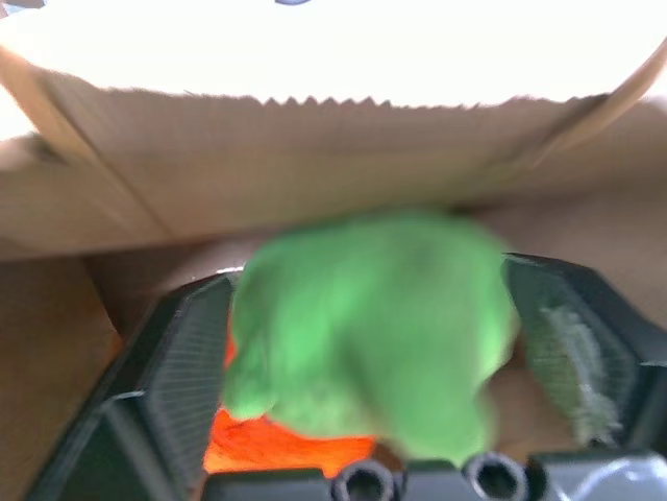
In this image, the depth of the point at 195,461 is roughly 7.4 centimetres.
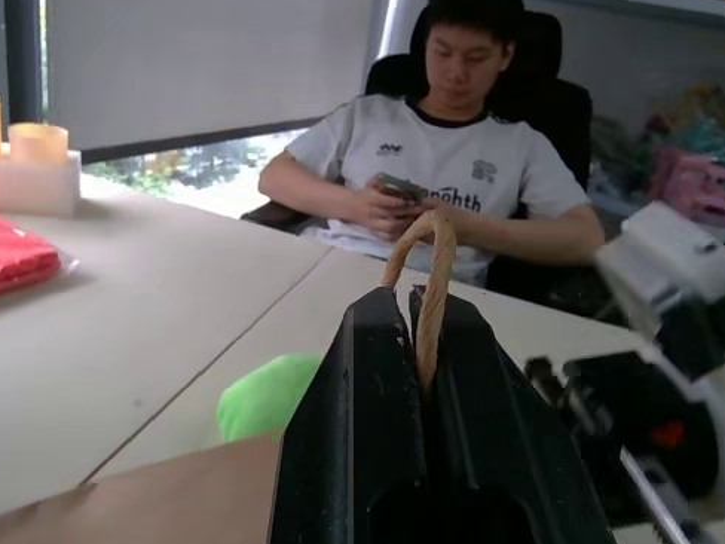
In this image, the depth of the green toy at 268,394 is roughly 36.6 centimetres.
